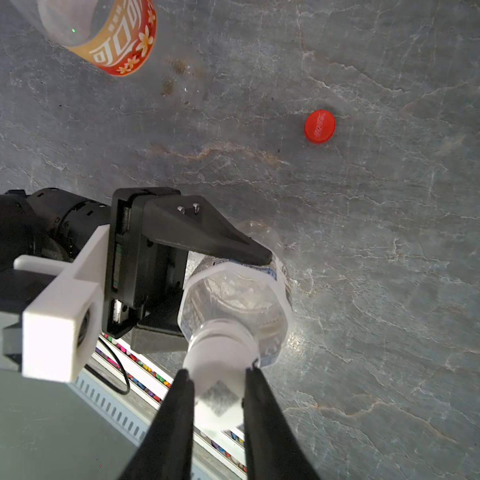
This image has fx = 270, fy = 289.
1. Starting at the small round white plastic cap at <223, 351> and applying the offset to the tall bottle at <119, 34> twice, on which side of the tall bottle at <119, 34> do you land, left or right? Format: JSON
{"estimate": "left"}
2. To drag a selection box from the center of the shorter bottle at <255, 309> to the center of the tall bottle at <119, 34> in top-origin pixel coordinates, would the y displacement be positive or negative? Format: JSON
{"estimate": "negative"}
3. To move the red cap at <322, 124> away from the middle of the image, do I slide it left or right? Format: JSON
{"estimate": "right"}
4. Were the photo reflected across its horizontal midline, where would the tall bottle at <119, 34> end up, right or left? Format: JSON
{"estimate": "left"}
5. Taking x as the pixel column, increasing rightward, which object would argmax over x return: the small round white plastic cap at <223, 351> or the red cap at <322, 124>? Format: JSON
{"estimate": "the red cap"}
